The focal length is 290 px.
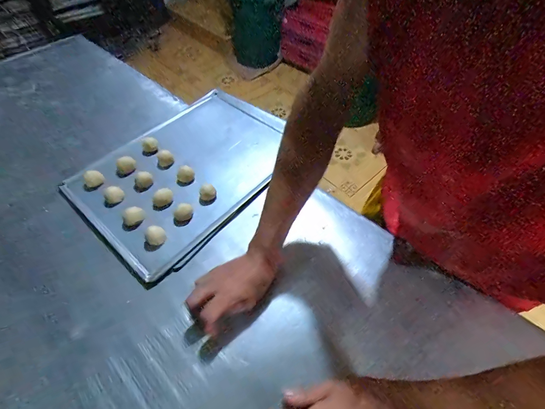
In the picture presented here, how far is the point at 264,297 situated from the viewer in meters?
0.462

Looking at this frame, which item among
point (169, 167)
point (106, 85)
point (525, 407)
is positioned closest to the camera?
point (525, 407)

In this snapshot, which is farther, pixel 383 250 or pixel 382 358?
pixel 383 250

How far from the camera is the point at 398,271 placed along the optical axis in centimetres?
49.8

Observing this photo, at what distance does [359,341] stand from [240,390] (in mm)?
192

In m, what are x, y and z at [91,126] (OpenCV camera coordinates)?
(-0.616, -0.265, 0.985)

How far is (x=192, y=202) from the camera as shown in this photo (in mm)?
587

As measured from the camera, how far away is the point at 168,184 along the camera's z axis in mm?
600

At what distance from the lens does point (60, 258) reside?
21.52 inches

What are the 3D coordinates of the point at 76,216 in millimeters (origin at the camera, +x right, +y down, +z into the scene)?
(-386, 24, 571)

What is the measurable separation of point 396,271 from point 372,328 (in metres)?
0.107

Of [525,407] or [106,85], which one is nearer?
[525,407]

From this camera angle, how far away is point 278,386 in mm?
423

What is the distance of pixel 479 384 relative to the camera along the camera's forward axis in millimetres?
313

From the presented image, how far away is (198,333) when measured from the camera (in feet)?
1.469

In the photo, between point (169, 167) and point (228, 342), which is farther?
point (169, 167)

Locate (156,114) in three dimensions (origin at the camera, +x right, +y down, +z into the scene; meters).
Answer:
(-0.342, -0.264, 0.853)

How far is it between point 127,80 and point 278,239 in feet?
2.297

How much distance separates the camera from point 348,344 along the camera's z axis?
1.469ft

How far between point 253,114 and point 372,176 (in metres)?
1.120

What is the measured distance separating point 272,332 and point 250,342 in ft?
0.120

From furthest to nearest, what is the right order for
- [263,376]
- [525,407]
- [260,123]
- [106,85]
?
[106,85], [260,123], [263,376], [525,407]

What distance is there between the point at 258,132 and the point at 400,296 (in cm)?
47.2
